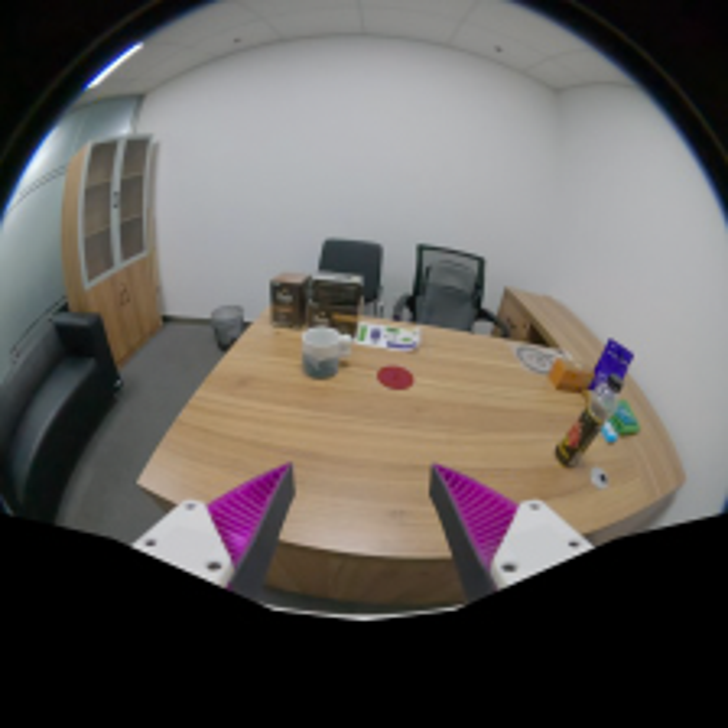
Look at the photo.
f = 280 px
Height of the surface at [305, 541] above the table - 0.0 centimetres
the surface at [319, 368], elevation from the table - 3.3 centimetres
